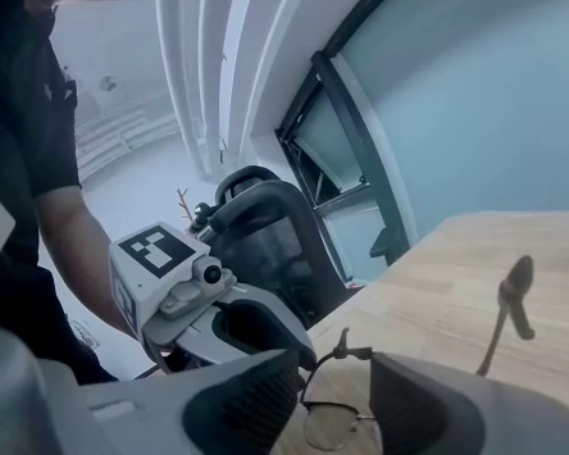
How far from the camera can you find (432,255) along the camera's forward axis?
1.049 ft

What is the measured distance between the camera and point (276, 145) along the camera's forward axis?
79.44 inches

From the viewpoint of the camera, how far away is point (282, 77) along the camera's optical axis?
1202 millimetres

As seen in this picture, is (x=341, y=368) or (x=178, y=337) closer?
(x=178, y=337)

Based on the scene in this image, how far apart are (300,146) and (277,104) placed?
0.519 m

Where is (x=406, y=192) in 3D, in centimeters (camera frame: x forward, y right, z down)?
(98.6, 70.2, -22.5)

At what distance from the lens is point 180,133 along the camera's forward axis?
2651 mm

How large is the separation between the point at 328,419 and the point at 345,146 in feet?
5.388

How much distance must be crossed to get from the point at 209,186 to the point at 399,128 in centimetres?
252.0

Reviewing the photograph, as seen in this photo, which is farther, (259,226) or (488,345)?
(259,226)

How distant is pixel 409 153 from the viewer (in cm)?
87.9

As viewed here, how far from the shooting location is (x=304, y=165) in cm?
197.1

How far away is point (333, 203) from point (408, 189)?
2.357 ft

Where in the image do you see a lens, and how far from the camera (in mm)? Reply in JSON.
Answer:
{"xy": [332, 423], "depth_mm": 127}

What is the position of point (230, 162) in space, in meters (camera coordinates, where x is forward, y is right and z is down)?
(2.687, -0.759, -0.894)

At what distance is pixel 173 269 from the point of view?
0.506 ft

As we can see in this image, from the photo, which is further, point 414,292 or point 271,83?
point 271,83

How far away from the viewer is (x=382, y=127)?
97.3cm
